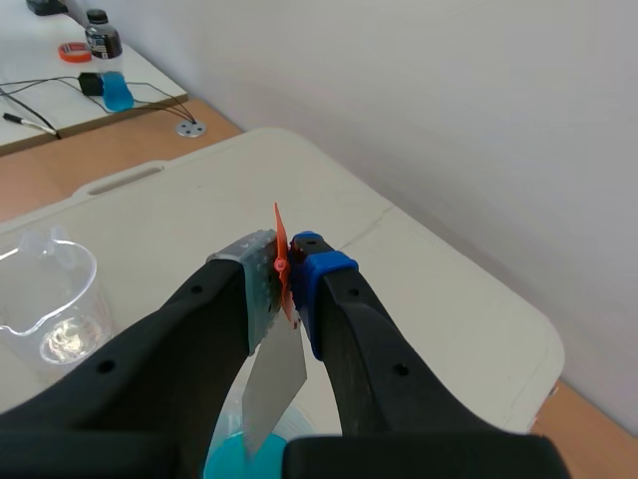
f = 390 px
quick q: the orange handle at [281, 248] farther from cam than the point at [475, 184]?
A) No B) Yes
A) No

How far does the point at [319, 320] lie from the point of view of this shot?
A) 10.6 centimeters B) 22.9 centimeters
A) 10.6 centimeters

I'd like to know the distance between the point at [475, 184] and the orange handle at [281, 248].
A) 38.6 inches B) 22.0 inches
B) 22.0 inches

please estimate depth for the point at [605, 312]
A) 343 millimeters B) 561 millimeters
B) 561 millimeters

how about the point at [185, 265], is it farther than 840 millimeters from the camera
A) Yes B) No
B) No

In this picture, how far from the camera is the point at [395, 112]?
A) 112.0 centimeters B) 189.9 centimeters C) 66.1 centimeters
C) 66.1 centimeters

